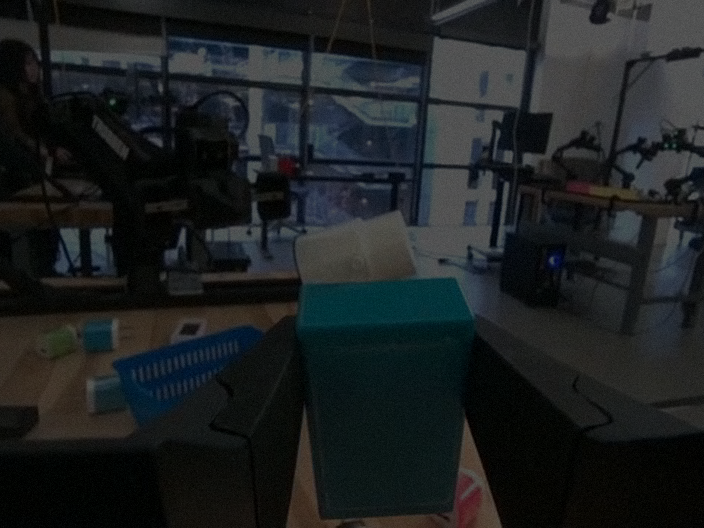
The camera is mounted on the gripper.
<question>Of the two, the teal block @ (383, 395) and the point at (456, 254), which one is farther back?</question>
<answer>the point at (456, 254)</answer>
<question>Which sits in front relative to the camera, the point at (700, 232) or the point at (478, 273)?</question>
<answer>the point at (700, 232)</answer>
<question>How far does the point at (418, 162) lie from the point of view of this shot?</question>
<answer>~15.1 feet</answer>
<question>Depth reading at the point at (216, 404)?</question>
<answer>~0.2 feet</answer>
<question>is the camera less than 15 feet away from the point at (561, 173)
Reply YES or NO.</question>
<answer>YES</answer>
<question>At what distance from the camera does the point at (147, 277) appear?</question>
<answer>~2.3 feet</answer>
